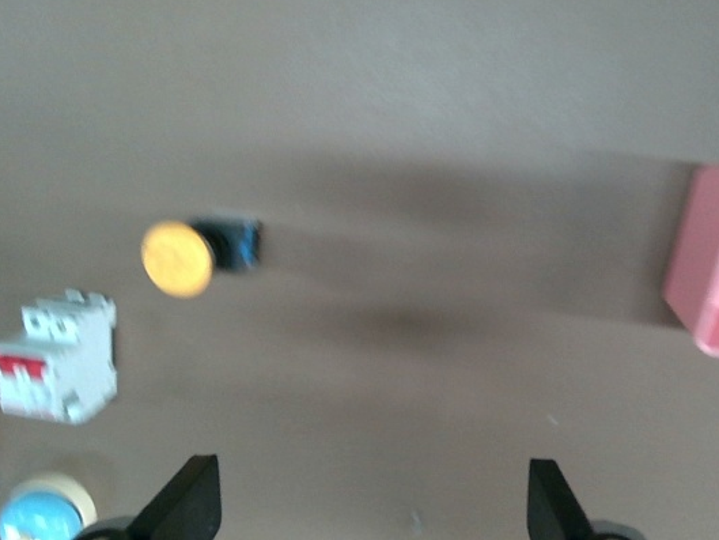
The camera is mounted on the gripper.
the yellow button at pixel <176, 252> offset above or below gripper aim (wrist camera) (mm; count up as positive): 61
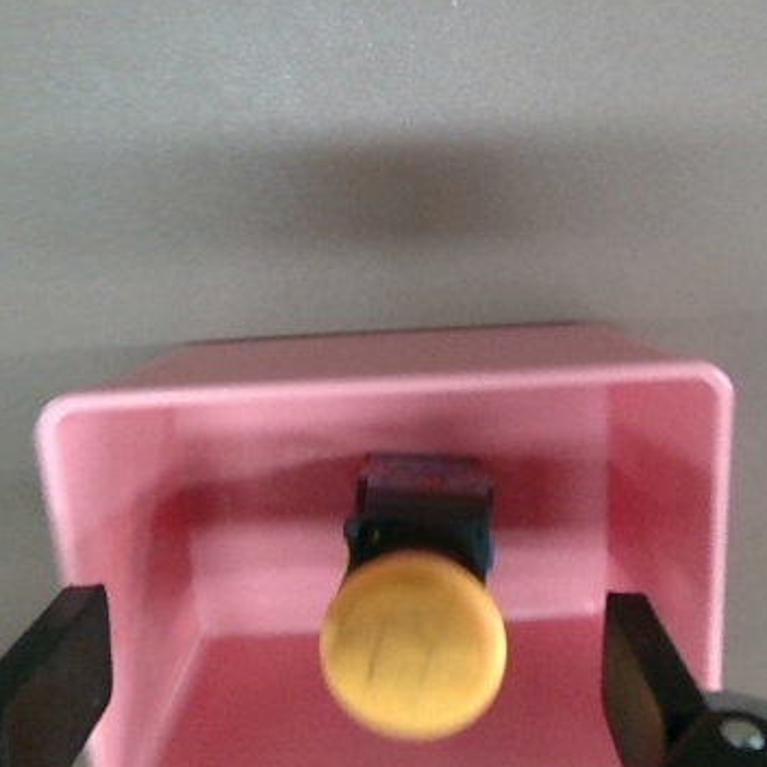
the yellow button at pixel <411, 639> offset above or below gripper aim (wrist camera) (mm; use signs: + is up): -9
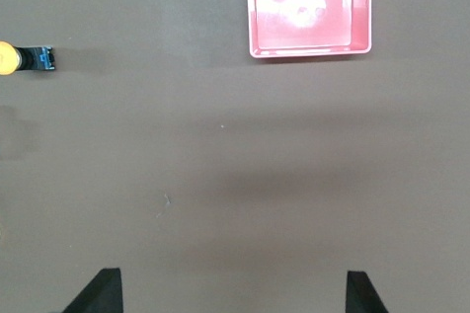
the yellow button at pixel <2, 55> offset above or below gripper aim (wrist camera) (mm; positive means up): 127
